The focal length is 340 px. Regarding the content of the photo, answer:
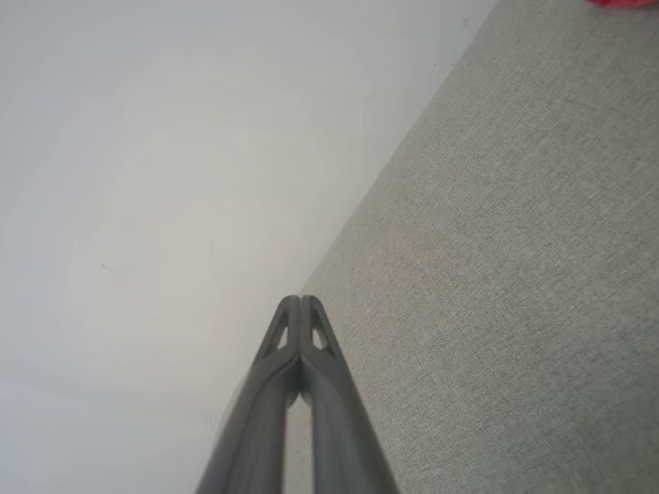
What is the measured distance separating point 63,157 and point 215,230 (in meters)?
0.265

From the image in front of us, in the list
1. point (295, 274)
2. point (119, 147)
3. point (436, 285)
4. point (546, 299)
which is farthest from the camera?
point (295, 274)

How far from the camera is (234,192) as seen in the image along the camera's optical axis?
22.77 inches

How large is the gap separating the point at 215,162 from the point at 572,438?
0.540 m

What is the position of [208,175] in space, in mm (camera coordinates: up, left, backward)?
(120, 204, -550)

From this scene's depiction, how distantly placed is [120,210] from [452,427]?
22.55 inches

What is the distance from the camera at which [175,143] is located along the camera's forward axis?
0.514m

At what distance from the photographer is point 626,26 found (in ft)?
0.596

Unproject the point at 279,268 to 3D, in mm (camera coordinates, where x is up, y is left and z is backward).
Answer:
(-47, 104, -699)

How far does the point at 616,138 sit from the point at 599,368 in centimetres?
10.6

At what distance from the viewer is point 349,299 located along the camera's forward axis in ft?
1.095

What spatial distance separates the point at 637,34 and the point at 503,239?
121 mm

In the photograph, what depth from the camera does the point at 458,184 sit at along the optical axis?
253 millimetres

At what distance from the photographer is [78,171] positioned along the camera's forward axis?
1.642 ft

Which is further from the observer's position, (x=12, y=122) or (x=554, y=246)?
(x=12, y=122)

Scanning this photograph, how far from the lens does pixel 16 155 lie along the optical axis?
457 millimetres

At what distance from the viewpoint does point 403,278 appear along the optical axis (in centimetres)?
26.7

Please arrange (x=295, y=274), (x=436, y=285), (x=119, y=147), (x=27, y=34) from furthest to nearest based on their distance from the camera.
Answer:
1. (x=295, y=274)
2. (x=119, y=147)
3. (x=27, y=34)
4. (x=436, y=285)

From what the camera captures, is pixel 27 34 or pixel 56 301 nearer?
pixel 27 34

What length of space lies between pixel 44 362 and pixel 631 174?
3.211 ft

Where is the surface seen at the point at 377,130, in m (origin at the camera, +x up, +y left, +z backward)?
(0.190, -0.078, -0.561)

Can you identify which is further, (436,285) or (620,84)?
(436,285)

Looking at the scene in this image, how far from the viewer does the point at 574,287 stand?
15.9 centimetres
